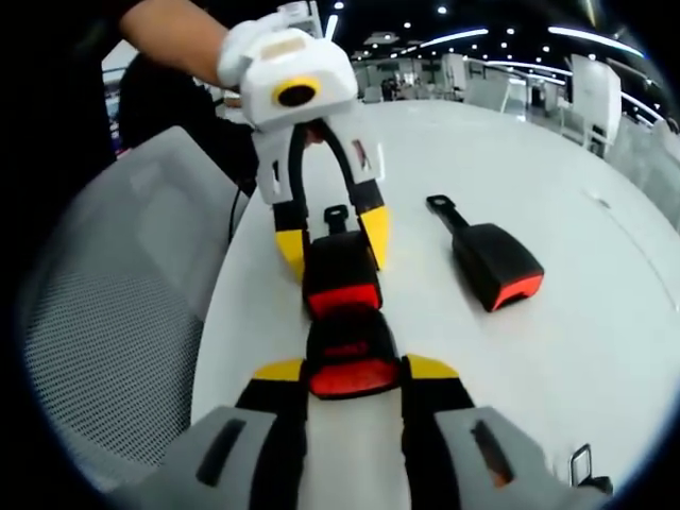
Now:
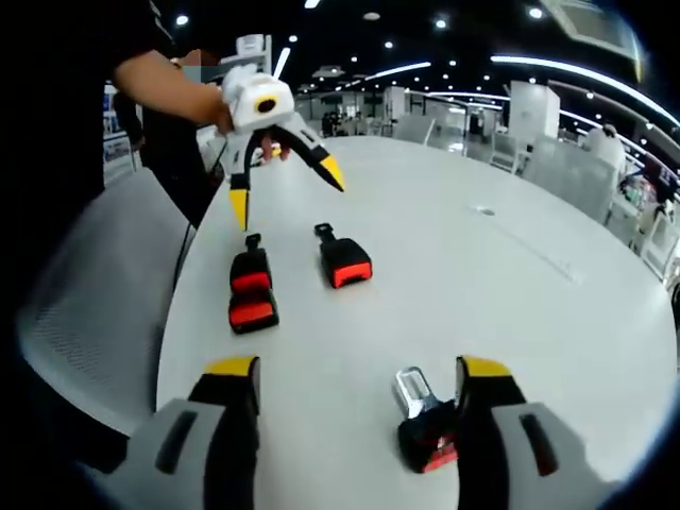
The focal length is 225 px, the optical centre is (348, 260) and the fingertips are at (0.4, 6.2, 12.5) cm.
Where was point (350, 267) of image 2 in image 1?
[519, 282]
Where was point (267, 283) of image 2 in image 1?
[373, 300]
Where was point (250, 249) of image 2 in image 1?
[333, 231]
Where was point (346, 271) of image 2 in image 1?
[513, 288]
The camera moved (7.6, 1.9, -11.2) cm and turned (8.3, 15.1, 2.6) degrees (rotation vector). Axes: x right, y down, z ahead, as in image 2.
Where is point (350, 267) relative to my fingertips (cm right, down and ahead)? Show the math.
Match in image 1: (519, 282)
Lens distortion: too large to triangulate
Estimated depth ≈ 24.6 cm
Right of the camera = (x − centre x) × depth ÷ focal length = (350 − 348) × 24.6 ÷ 225 = 0.2 cm
Down from the camera = (y − centre y) × depth ÷ focal length = (267 − 260) × 24.6 ÷ 225 = 0.8 cm
Offset = (right, down, depth) − fingertips = (0.2, 0.8, 24.6) − (0.4, 6.2, 12.5) = (-0.2, -5.4, 12.1) cm
Between the fingers? no
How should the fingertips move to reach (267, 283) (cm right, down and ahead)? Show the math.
Match in image 1: (373, 300)
Lens distortion: small
Without the rotation = (373, 300) rotated by (-8.3, -15.1, -2.6) degrees = (316, 335)
Shift in y = 335 − 283 = 52 px
Pixels from centre = 335 − 260 = 75 px
Depth = (focal length × move down − pixels from centre × move ahead) ÷ shift = (225 × 1.9 − 75 × (-11.2)) ÷ 52 = (427.5 − (-840)) ÷ 52 = 1267.5 ÷ 52 = 24.4 cm
Right of the camera ≈ -9.2 cm
Down from the camera ≈ 2.6 cm
Offset = (right, down, depth) − fingertips = (-9.2, 2.6, 24.4) − (0.4, 6.2, 12.5) = (-9.6, -3.6, 11.9) cm
Between the fingers? no
